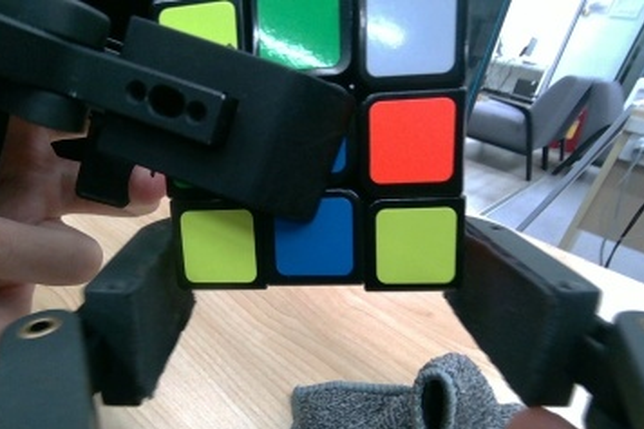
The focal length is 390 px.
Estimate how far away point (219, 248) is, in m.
0.077
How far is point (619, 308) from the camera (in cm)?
35.4
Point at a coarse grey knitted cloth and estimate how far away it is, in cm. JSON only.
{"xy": [449, 404], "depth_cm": 14.6}
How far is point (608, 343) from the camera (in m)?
0.061
